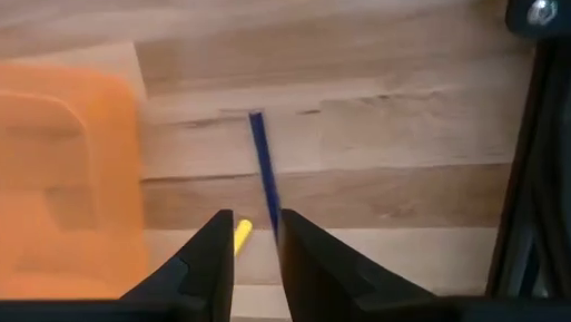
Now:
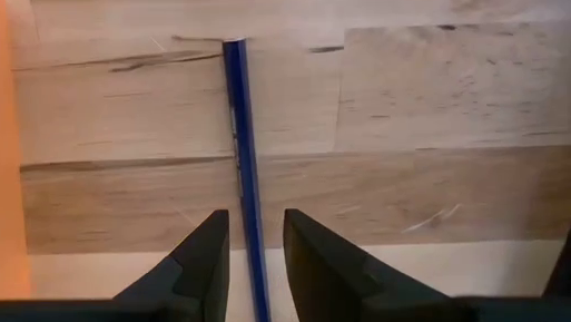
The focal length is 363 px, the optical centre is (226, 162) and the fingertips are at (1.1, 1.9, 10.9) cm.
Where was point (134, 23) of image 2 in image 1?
[199, 103]
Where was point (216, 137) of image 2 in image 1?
[250, 163]
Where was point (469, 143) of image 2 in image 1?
[411, 163]
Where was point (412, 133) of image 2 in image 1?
[372, 157]
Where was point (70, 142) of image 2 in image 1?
[166, 166]
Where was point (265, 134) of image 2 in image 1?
[279, 160]
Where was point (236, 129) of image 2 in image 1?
[261, 158]
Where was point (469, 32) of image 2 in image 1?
[398, 99]
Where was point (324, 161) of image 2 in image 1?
[316, 175]
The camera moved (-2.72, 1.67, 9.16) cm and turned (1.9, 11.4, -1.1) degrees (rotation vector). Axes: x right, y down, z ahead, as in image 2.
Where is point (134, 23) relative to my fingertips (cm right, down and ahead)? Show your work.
Match in image 1: (199, 103)
Lens distortion: small
With the camera's turn undone = (199, 103) rotated by (-1.9, -11.4, 1.1) degrees = (126, 112)
Shift in y = 112 - 23 = 89 px
Pixels from centre = 112 - 162 = -50 px
Depth = (focal length · move down - pixels from centre · move ahead) / shift = (363 · 1.67 - (-50) · 9.16) / 89 = (606.21 - (-458)) / 89 = 1064.21 / 89 = 12.0 cm
Right of the camera = (x - centre x) · depth / focal length = (134 - 226) · 12.0 / 363 = -3.0 cm
Down from the camera = (y - centre y) · depth / focal length = (23 - 162) · 12.0 / 363 = -4.6 cm
From the fingertips = (right, down, depth) - fingertips = (-3.0, -4.6, 12.0) - (1.1, 1.9, 10.9) = (-4.1, -6.5, 1.1) cm
If I closed now, would that point be between the fingertips? no
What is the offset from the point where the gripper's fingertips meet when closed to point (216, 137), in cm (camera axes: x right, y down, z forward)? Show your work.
Match in image 1: (250, 163)
Lens distortion: small
With the camera's turn undone = (250, 163) rotated by (-1.9, -11.4, 1.1) degrees = (177, 175)
Shift in x = 177 - 216 = -39 px
Pixels from centre = 177 - 226 = -49 px
Depth = (focal length · move right - pixels from centre · move ahead) / shift = (363 · (-2.72) - (-49) · 9.16) / (-39) = (-987.36 - (-448.84)) / (-39) = -538.52 / (-39) = 13.8 cm
Right of the camera = (x - centre x) · depth / focal length = (216 - 226) · 13.8 / 363 = -0.4 cm
Down from the camera = (y - centre y) · depth / focal length = (137 - 162) · 13.8 / 363 = -1.0 cm
From the fingertips = (right, down, depth) - fingertips = (-0.4, -1.0, 13.8) - (1.1, 1.9, 10.9) = (-1.5, -2.9, 2.9) cm
If I closed now, would that point be between the fingertips? no
